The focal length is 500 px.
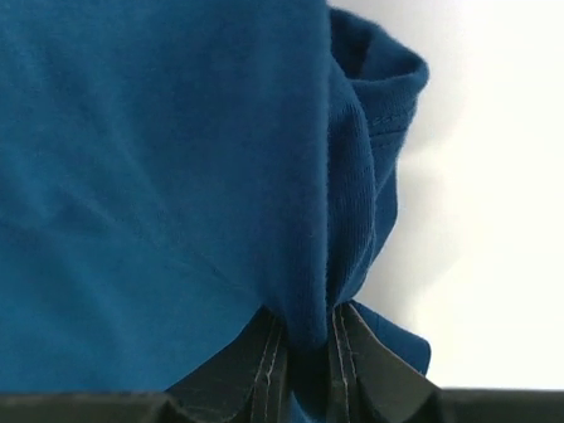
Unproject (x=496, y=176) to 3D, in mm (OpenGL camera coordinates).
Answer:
(85, 14, -193)

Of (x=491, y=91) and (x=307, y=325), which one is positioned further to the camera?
(x=491, y=91)

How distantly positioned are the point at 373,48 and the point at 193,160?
62 millimetres

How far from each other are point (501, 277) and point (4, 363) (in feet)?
0.676

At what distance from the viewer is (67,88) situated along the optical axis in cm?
14.3

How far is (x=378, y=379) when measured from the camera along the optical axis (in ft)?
0.266

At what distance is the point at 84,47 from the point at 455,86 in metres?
0.119

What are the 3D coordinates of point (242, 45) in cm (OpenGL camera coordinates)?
(-0.8, 3.5, -10.7)

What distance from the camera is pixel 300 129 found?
0.101m

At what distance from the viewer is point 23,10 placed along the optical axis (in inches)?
5.44

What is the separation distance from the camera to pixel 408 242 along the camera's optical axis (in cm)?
20.0

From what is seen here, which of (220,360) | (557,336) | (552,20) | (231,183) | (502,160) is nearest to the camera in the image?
(220,360)

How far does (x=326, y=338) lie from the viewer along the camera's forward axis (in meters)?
0.109

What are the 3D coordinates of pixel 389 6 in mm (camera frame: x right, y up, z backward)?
(34, 65, -160)

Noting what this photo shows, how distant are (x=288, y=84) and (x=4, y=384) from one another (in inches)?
6.51

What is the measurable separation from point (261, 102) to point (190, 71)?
0.070ft

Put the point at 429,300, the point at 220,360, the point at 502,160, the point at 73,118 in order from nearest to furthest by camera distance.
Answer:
the point at 220,360
the point at 73,118
the point at 502,160
the point at 429,300

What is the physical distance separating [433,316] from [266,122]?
0.150 metres

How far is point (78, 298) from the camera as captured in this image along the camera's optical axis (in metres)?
0.177

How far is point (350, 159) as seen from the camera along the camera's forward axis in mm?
110

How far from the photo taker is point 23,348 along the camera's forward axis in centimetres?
18.4

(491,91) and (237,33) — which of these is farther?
(491,91)

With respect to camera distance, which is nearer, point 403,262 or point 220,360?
point 220,360
